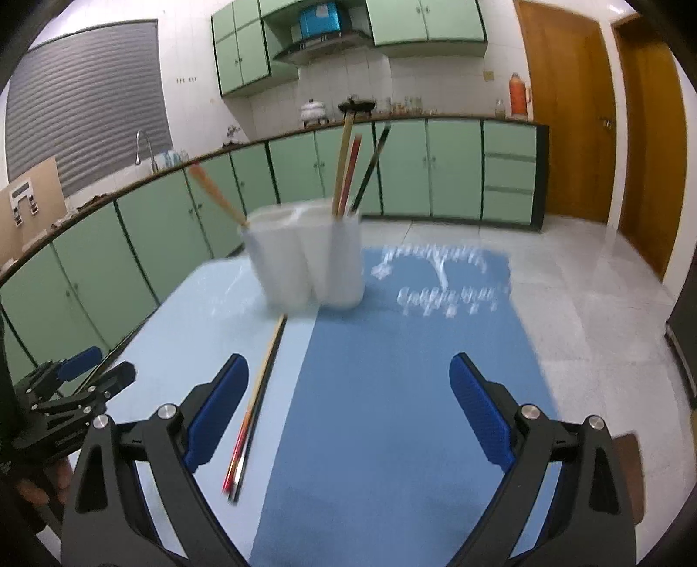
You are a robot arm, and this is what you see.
Operator: What's the straight distance from pixel <560, 394> over to pixel <532, 137>? Report lengths in m.
Robot: 1.474 meters.
Operator: Which has the lower depth value, pixel <560, 394> or pixel <251, 167>?
Robot: Pixel <560, 394>.
Operator: From pixel <251, 167>, how far is pixel <199, 449>? Report lengths in m.
Robot: 2.161 meters.
Operator: depth of pixel <532, 137>
Report lengths in m.
Robot: 1.188 meters.
Operator: Is pixel <187, 156> further back in the scene than pixel <466, 278>?
Robot: Yes.
Operator: Which lies at the greater depth: pixel <199, 449> or pixel <559, 150>?
Robot: Pixel <559, 150>.
